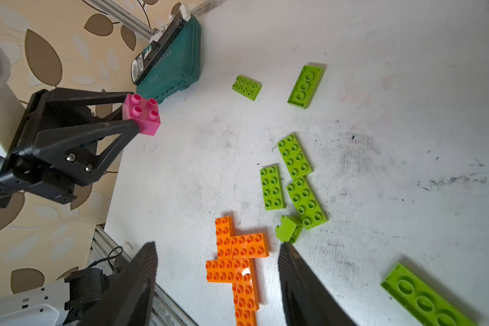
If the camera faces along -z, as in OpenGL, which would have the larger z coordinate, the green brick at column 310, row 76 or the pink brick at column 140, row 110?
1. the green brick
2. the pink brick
2. the pink brick
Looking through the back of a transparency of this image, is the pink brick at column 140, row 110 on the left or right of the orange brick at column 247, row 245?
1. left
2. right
2. right
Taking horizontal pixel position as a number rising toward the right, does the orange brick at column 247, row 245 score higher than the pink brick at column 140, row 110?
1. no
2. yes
2. yes
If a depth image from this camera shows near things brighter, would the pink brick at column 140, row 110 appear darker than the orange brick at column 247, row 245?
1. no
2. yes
1. no
